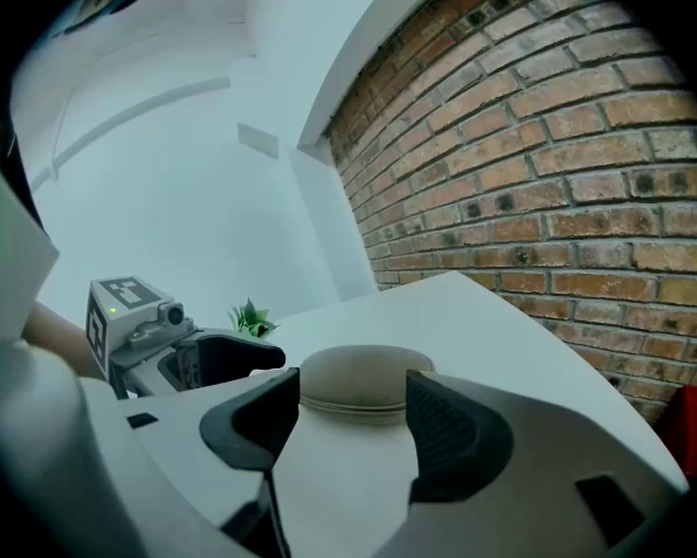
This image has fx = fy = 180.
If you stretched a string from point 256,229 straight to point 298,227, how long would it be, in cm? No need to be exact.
Roughly 19 cm in a straight line.

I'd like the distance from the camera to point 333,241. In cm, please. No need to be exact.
77 cm.

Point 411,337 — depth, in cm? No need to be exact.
26 cm, roughly.

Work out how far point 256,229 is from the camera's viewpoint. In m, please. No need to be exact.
It's about 0.70 m away.

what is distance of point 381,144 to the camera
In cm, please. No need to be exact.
Roughly 49 cm from the viewpoint.

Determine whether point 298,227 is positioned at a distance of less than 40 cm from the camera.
Nope.

